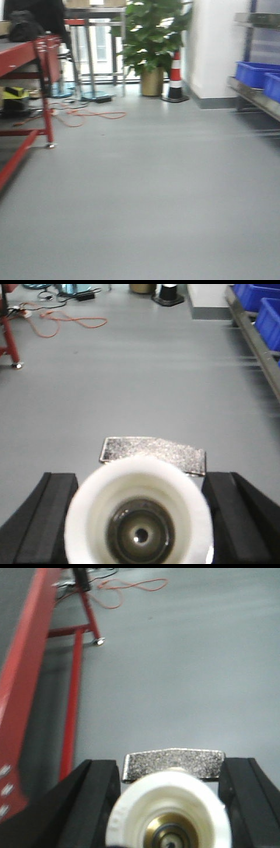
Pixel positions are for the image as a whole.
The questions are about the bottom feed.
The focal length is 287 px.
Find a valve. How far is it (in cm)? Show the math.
Pixel: (168, 809)
Opposite edges: (113, 807), (224, 807)
Apparent span = 224 - 113 = 111 px
Real span ≈ 4.5 cm
Distance from the camera = focal length · real span / apparent span = 287 · 4.5 / 111 = 11.6 cm
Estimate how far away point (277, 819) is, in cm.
9.6
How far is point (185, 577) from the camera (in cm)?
231.9
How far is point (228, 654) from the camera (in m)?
1.723
